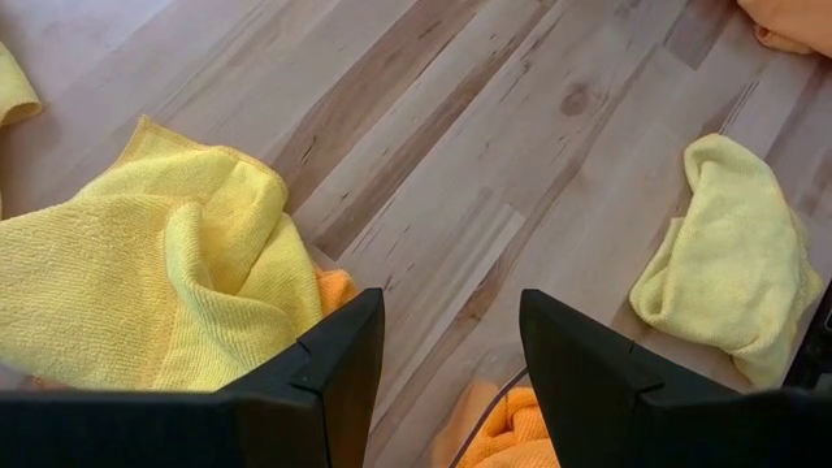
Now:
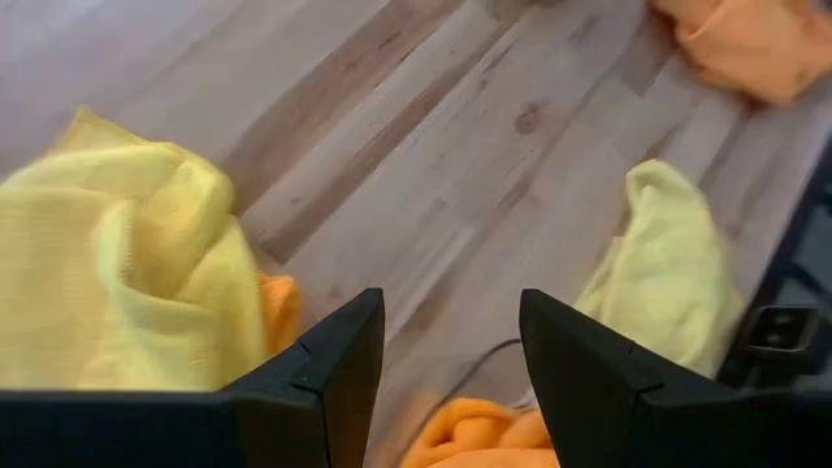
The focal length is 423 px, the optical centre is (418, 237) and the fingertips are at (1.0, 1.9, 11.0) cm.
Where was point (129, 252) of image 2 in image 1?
[194, 252]
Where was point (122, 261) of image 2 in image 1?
[189, 261]
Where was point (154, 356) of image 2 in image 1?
[223, 350]
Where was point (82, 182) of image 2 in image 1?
[148, 188]
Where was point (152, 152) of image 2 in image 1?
[208, 156]
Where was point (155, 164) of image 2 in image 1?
[211, 167]
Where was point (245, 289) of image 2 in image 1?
[303, 284]
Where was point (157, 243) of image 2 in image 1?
[219, 243]
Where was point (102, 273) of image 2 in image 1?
[171, 272]
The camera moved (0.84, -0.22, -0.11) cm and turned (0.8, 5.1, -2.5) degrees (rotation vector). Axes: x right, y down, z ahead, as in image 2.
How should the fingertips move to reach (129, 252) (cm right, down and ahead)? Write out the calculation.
In image 1: (194, 252)
Lens distortion: small, but the point shifts too little to triangulate reliably
Estimated depth ≈ 19.9 cm
Right of the camera ≈ -13.8 cm
Down from the camera ≈ 0.7 cm
Offset = (right, down, depth) − fingertips = (-13.8, 0.7, 19.9) − (1.0, 1.9, 11.0) = (-14.8, -1.2, 8.9) cm
Is that point where the fingertips would close? no
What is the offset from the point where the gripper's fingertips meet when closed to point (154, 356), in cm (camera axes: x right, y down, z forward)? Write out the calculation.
In image 1: (223, 350)
Lens distortion: small, but the point shifts too little to triangulate reliably
Estimated depth ≈ 18.7 cm
Right of the camera ≈ -11.9 cm
Down from the camera ≈ 5.3 cm
Offset = (right, down, depth) − fingertips = (-11.9, 5.3, 18.7) − (1.0, 1.9, 11.0) = (-12.9, 3.4, 7.7) cm
Is that point where the fingertips would close? no
